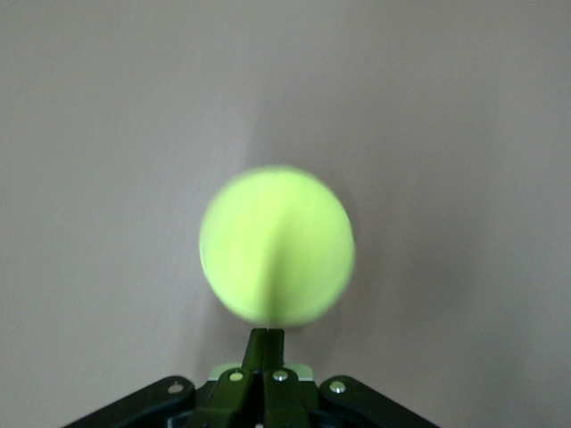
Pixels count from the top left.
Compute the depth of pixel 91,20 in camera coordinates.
17.1 cm.
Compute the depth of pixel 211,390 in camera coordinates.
11.1 cm.
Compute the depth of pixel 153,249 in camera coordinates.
17.2 cm.
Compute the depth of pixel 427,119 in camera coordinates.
17.1 cm.
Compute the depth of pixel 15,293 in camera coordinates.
17.2 cm.
